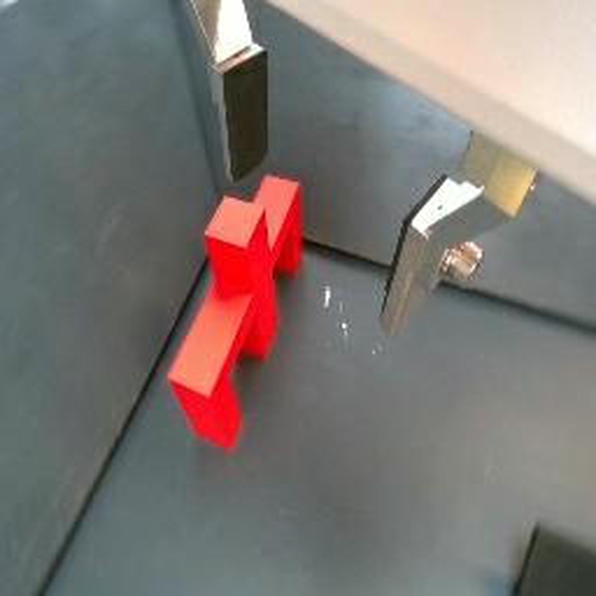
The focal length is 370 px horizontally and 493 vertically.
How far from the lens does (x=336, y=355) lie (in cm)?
30.3

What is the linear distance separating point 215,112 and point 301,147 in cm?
9.9

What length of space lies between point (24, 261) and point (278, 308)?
0.192 m

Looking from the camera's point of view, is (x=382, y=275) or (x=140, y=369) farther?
(x=382, y=275)

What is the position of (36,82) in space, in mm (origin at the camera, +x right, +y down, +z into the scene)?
(-193, -124, 273)

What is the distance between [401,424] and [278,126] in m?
0.234

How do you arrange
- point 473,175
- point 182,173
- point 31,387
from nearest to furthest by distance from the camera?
point 473,175, point 31,387, point 182,173

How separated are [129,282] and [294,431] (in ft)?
0.529

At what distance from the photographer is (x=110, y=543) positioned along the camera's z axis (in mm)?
245

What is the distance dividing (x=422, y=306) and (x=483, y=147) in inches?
9.54

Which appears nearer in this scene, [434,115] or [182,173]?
[434,115]

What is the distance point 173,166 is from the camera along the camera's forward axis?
1.133 feet

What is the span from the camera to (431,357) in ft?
0.972

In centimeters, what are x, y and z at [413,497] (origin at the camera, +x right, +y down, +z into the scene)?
(8.4, 10.1, 24.8)

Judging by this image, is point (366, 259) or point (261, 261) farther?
point (366, 259)

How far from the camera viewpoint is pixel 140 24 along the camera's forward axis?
1.136ft

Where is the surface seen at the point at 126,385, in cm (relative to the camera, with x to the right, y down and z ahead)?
(-12.8, 5.0, 28.3)

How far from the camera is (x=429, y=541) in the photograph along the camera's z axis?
0.769 feet

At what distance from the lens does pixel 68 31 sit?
0.297m

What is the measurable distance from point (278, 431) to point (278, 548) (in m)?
0.061

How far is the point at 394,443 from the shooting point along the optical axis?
0.266m

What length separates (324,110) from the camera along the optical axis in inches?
13.41

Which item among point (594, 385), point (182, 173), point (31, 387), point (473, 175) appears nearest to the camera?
point (473, 175)
